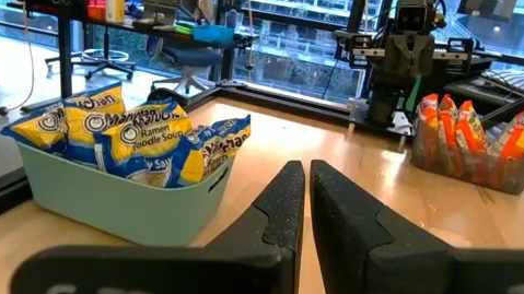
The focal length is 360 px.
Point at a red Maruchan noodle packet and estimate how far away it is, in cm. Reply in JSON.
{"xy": [470, 139], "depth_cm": 58.4}
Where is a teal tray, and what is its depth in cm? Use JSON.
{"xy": [156, 216], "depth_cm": 32.9}
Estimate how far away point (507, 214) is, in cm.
52.0
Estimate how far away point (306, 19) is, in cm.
348.8
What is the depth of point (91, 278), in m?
0.036
